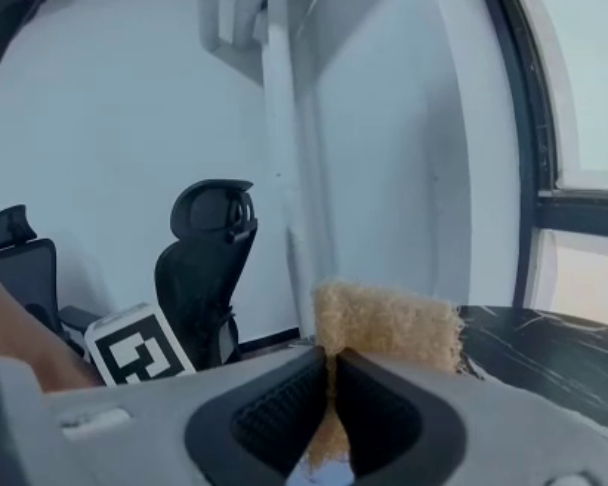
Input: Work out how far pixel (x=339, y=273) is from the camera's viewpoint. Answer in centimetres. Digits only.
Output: 113.8
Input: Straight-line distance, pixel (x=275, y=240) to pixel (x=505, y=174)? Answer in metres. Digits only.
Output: 1.179
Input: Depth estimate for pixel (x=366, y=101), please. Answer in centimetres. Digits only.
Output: 62.2
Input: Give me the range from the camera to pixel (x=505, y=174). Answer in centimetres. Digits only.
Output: 38.0
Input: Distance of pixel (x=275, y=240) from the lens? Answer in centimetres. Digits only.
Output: 136.4
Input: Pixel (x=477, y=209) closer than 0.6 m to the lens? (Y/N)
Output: Y
